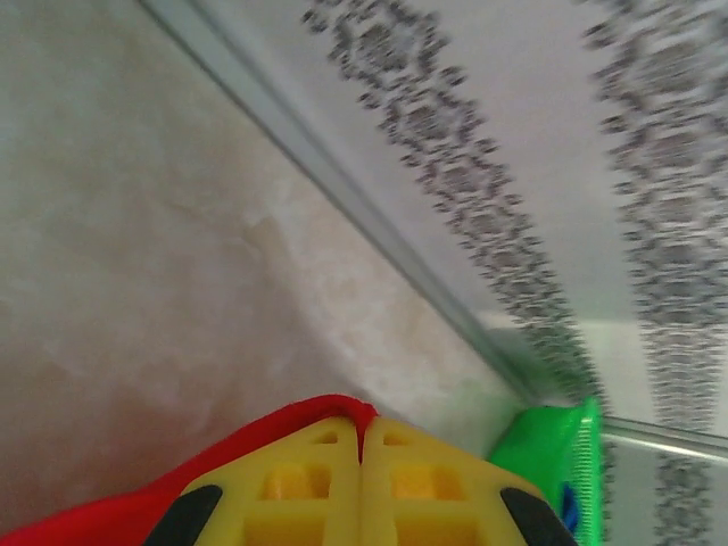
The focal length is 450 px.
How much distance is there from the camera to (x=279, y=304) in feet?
0.932

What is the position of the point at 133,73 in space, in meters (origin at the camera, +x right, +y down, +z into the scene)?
(-0.105, -0.096, 0.208)

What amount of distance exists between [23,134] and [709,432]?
929 millimetres

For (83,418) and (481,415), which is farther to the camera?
(481,415)

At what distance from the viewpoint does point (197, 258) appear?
0.237m

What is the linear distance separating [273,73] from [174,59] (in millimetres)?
68

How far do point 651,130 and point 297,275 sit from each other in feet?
0.737

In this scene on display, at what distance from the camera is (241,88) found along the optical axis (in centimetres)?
25.9

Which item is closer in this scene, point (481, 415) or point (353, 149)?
point (353, 149)

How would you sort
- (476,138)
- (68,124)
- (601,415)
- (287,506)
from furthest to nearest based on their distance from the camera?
(601,415), (476,138), (68,124), (287,506)

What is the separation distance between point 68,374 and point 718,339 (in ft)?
1.788

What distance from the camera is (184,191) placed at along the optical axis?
0.230 metres

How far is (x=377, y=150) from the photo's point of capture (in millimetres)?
329

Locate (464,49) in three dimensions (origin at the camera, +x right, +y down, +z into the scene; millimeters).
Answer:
(57, -120, 235)

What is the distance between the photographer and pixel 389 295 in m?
0.386

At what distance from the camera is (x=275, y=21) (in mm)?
250

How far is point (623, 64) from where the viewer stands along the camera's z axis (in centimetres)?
21.7
